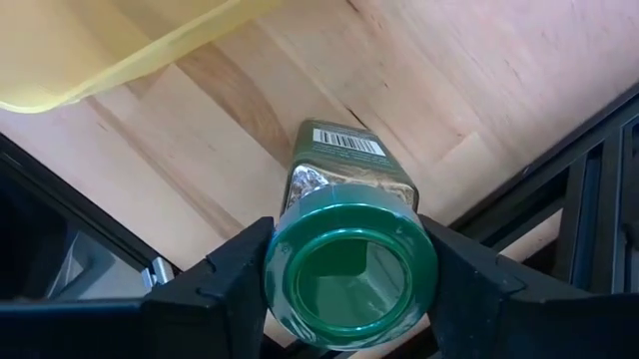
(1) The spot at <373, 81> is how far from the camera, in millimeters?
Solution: The spot at <373, 81> sits about 169mm away.
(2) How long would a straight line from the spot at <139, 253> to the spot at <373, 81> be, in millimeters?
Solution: approx 179mm
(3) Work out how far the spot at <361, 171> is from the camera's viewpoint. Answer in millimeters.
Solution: I'd say 103mm.
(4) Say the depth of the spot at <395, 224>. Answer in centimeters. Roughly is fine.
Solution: Somewhere near 8cm.
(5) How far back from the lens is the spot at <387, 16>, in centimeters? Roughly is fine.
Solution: 16cm, roughly.
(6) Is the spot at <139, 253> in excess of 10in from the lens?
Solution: No.
